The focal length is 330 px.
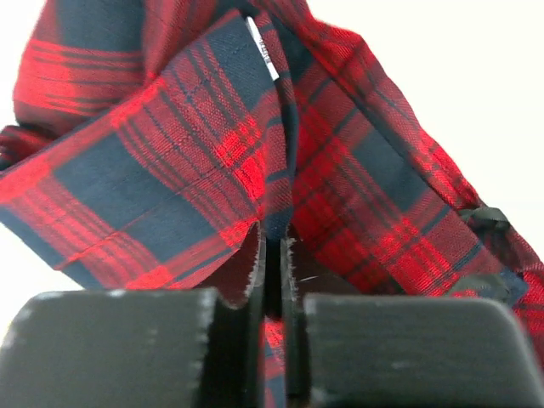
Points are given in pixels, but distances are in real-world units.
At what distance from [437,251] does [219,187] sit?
0.357 feet

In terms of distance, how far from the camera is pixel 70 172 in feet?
0.569

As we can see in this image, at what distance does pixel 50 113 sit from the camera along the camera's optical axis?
0.190m

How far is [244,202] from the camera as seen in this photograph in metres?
0.167

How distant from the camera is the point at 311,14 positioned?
15.7 centimetres

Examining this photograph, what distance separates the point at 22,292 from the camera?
0.304m

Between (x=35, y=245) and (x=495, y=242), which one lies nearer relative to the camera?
(x=495, y=242)

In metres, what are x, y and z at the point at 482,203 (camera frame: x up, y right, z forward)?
(0.001, 0.099, 0.158)

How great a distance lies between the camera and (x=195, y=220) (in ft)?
0.573

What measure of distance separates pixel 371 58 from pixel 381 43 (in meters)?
0.017

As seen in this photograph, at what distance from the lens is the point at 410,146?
159 millimetres

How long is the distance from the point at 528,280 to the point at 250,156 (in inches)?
5.70

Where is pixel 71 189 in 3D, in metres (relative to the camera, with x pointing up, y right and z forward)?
(0.009, -0.109, 0.176)

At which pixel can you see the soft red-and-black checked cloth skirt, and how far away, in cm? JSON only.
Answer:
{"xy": [195, 144], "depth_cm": 16.4}

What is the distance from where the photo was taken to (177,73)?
160mm

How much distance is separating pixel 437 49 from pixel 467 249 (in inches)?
3.74

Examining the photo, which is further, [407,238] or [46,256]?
[46,256]
